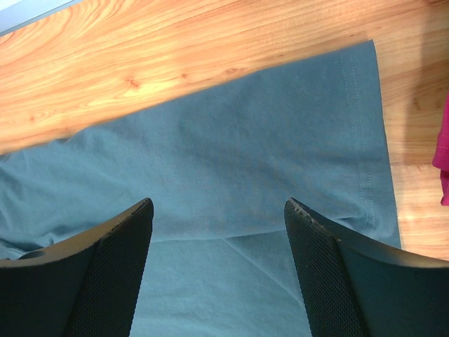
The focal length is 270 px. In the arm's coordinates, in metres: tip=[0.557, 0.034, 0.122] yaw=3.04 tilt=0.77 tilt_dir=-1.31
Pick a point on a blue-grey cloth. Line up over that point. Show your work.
Blue-grey cloth: at (220, 154)
Spot straight below the gripper: (255, 175)
Gap right in the image ~ -0.031 m
Gap up in the image ~ 0.017 m
Image right, in the arm's axes = (cos(yaw), sin(yaw)) = (cos(3.04), sin(3.04)) = (-0.995, 0.101)
Image up, in the arm's axes = (-sin(yaw), cos(yaw)) = (-0.101, -0.995)
Move = gap right * image right + gap up * image up = -0.031 * (-0.995, 0.101) + 0.017 * (-0.101, -0.995) = (0.029, -0.020) m
Target = tip + move = (0.557, 0.034) + (0.029, -0.020) = (0.586, 0.014) m
Distance to move = sqrt(0.029**2 + (-0.020)**2) = 0.035 m
Lined up to begin with (within 0.02 m)? 0.035 >= 0.02, so no
